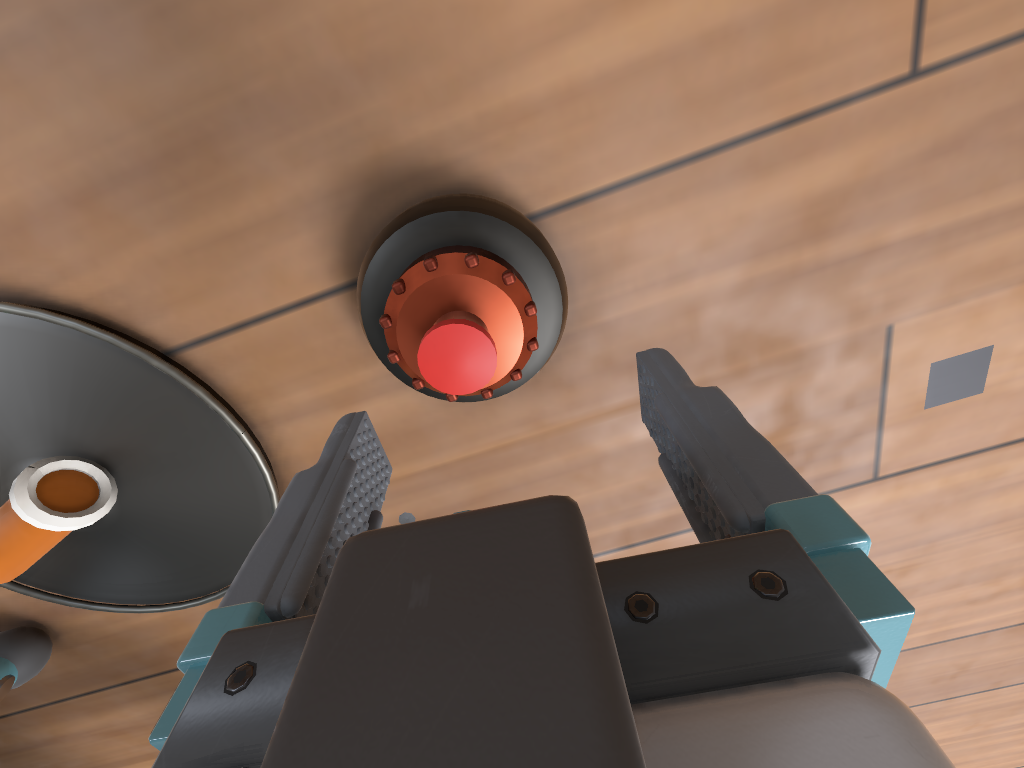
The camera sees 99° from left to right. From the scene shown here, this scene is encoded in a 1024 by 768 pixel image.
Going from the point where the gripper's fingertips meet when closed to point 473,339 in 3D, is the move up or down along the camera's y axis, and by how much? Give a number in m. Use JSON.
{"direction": "up", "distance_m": 0.029}

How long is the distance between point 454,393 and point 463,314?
0.036 meters

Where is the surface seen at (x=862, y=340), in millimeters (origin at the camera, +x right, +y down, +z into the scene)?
(230, -29, 287)

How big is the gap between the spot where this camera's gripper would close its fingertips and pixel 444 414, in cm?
14.8

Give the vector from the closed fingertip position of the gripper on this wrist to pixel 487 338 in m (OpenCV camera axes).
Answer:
(-0.008, -0.030, 0.025)

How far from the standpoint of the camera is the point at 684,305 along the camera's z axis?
269 millimetres

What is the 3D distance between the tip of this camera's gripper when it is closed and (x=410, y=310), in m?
0.077

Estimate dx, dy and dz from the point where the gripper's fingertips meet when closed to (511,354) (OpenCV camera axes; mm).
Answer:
(2, -25, 58)

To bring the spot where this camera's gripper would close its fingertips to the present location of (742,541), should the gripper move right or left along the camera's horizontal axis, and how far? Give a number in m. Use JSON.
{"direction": "right", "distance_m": 0.038}

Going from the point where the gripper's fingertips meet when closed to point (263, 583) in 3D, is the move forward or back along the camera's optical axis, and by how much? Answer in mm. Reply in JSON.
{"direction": "back", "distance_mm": 64}

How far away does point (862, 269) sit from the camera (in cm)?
26.3

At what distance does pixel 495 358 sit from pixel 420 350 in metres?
0.032

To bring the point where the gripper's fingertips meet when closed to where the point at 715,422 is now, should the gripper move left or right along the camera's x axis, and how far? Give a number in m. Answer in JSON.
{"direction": "right", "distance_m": 0.052}

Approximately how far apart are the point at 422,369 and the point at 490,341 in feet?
0.105

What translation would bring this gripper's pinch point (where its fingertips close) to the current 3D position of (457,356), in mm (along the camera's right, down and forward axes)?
(-21, -22, 25)

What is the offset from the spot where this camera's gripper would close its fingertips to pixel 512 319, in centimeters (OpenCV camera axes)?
(0.2, -4.1, 4.9)

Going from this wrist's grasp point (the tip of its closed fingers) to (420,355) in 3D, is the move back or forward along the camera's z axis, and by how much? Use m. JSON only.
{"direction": "forward", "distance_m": 0.027}

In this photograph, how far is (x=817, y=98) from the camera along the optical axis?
219mm

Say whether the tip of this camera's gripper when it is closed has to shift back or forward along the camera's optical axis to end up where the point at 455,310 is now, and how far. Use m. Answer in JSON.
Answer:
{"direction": "forward", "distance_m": 0.044}

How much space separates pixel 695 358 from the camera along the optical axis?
11.31 inches
